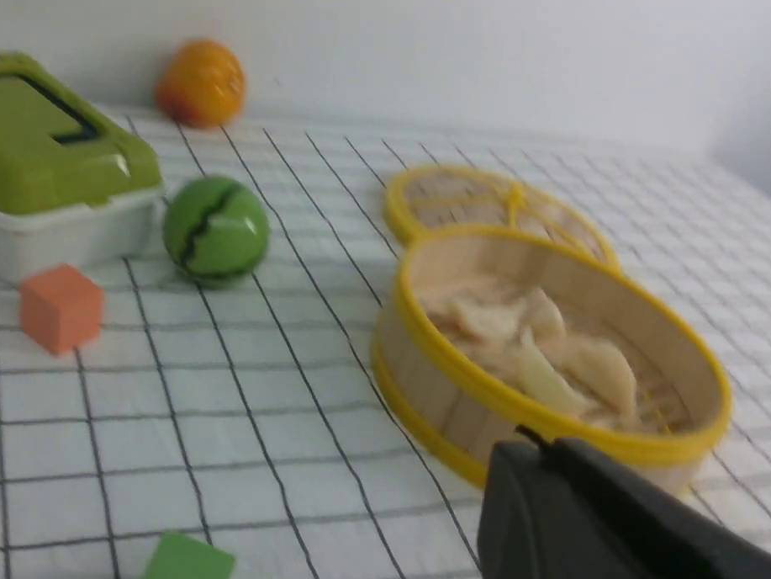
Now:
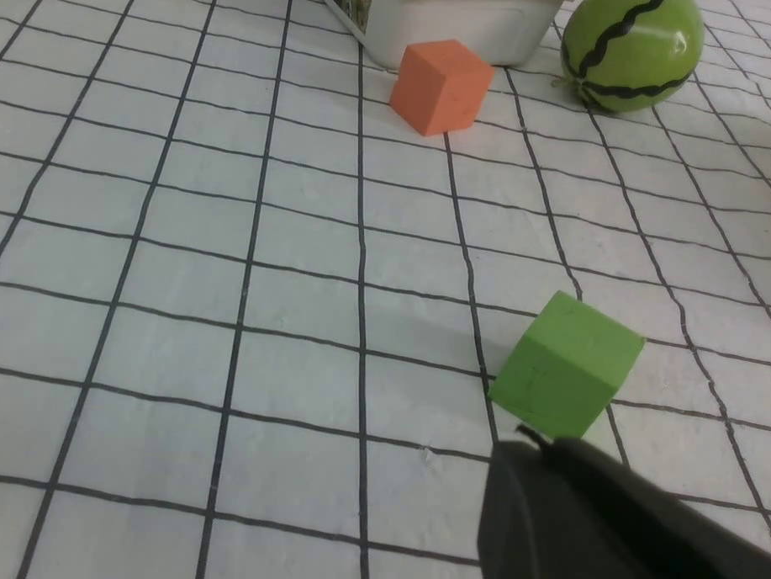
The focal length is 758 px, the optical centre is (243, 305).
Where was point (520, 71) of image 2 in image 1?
[139, 260]
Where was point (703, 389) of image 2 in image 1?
[301, 563]
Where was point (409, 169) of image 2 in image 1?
[45, 400]
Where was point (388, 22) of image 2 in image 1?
[3, 253]
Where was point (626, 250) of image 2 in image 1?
[237, 435]
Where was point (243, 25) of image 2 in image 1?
out of view
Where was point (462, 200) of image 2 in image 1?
[97, 422]
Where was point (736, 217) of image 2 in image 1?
[322, 372]
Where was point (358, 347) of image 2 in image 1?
out of view
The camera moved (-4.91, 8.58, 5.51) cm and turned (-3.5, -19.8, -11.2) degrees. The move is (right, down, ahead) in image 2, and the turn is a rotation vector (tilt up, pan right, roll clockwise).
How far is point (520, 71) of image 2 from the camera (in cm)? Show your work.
Same point in image 1: (139, 260)
Lens distortion: small
With the camera's turn undone = (139, 260) rotated by (3.5, 19.8, 11.2) degrees = (418, 218)
Shift in y = 218 − 71 = 147 px
Pixels from centre = 218 − 305 = -87 px
Depth = (focal length × move down − pixels from centre × move ahead) ÷ shift = (758 × 8.58 − (-87) × 5.51) ÷ 147 = (6503.64 − (-479.37)) ÷ 147 = 6983.01 ÷ 147 = 47.5 cm
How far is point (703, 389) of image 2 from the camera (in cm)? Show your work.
Same point in image 1: (301, 563)
Lens distortion: small
With the camera's turn undone = (301, 563) rotated by (3.5, 19.8, 11.2) degrees = (525, 564)
Shift in x = 525 − 703 = -178 px
Pixels from centre = 525 − 243 = 282 px
Depth = (focal length × move right − pixels from centre × move ahead) ÷ shift = (758 × (-4.91) − 282 × 5.51) ÷ (-178) = (-3721.78 − 1553.82) ÷ (-178) = -5275.6 ÷ (-178) = 29.6 cm
